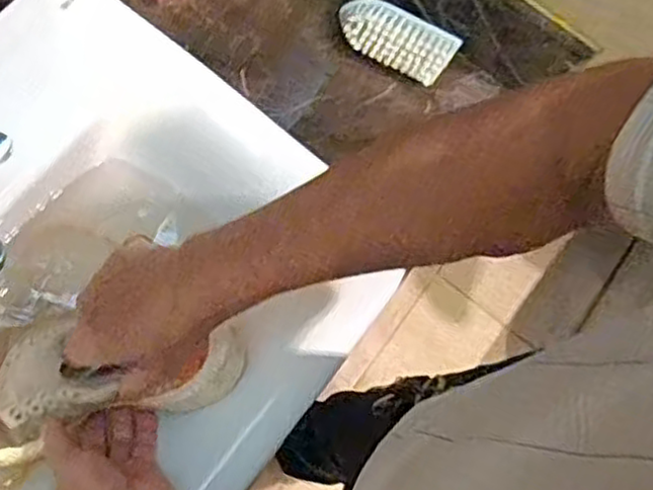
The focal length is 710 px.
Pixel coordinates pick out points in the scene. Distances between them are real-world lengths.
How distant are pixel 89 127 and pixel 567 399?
48.4 cm

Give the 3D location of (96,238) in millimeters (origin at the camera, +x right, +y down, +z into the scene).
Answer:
(-235, -7, 692)

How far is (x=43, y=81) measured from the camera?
630mm

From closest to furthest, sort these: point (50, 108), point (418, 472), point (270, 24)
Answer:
point (418, 472) < point (50, 108) < point (270, 24)

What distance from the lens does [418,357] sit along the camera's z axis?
156.3cm

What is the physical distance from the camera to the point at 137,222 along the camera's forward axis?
71.3cm

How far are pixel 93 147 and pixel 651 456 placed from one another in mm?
526

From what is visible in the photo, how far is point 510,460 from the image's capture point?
342mm

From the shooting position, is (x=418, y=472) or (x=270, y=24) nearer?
(x=418, y=472)

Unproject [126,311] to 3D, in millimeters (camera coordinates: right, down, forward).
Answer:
(-138, 46, 472)

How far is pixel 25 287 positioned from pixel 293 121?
355mm

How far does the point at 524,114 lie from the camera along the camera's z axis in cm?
41.2

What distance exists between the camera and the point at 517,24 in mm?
822

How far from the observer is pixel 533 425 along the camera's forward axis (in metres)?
0.34

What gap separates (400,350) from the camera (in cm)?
156.0

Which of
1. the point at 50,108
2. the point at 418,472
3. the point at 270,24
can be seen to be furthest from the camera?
the point at 270,24

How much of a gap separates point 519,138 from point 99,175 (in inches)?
17.33

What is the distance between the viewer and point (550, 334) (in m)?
1.60

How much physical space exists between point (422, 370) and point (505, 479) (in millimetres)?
1240

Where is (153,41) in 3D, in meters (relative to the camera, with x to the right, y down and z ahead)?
(-0.167, -0.197, 0.661)

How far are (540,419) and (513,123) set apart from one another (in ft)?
0.52
